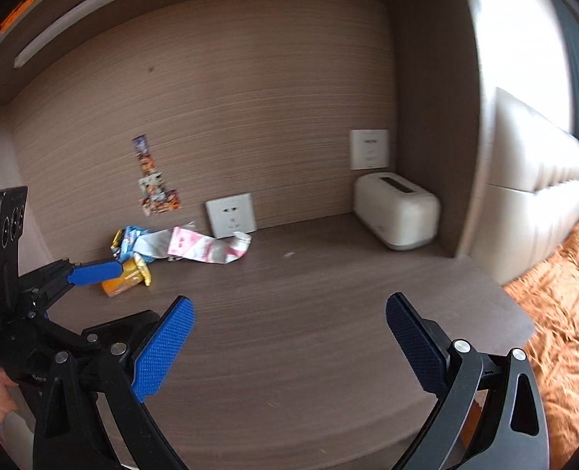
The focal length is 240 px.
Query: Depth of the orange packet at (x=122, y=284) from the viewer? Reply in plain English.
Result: In camera coordinates, the orange packet at (x=122, y=284) has a depth of 33.6 cm.
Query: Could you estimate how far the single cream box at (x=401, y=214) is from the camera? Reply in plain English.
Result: The range from the camera to the single cream box at (x=401, y=214) is 35.1 cm.
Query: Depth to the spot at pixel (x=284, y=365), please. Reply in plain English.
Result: The spot at pixel (x=284, y=365) is at a depth of 23.3 cm.
